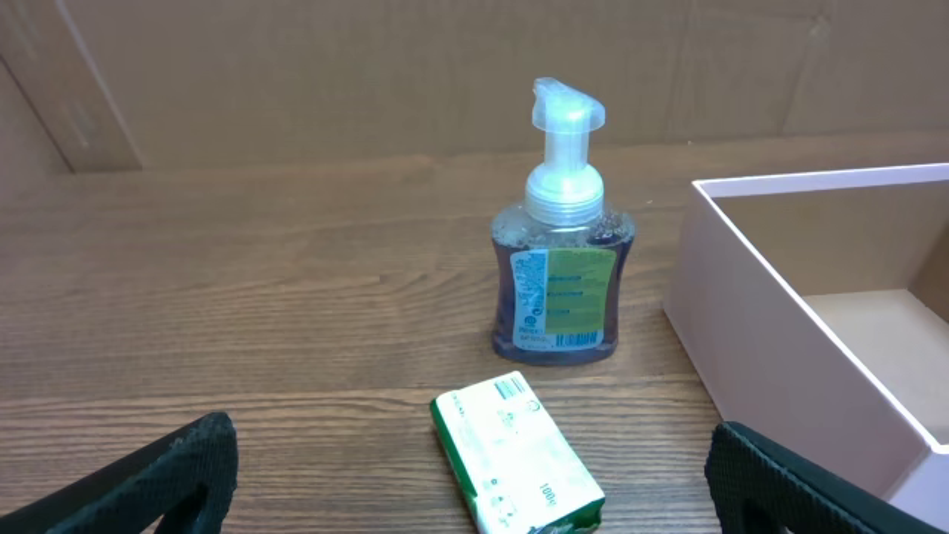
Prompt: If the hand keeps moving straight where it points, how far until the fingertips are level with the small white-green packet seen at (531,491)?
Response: about 8.0 cm

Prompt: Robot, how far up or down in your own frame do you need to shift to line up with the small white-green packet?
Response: down by 11.4 cm

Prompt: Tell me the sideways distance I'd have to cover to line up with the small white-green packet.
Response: right by 2.6 cm

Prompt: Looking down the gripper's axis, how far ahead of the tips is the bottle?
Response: about 16.5 cm

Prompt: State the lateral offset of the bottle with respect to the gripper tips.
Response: right by 4.5 cm

